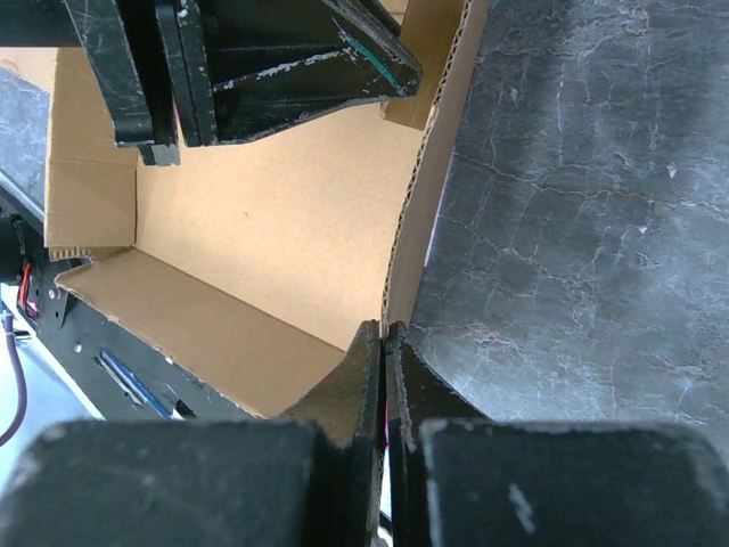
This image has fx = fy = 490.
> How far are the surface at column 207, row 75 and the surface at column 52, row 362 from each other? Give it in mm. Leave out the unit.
449
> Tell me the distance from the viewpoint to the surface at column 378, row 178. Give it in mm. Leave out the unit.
246
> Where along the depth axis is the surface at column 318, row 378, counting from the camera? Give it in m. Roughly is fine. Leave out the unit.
0.25
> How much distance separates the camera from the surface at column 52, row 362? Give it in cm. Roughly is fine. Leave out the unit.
48
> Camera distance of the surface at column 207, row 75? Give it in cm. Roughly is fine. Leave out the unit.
14
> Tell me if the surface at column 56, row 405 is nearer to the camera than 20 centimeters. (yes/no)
no
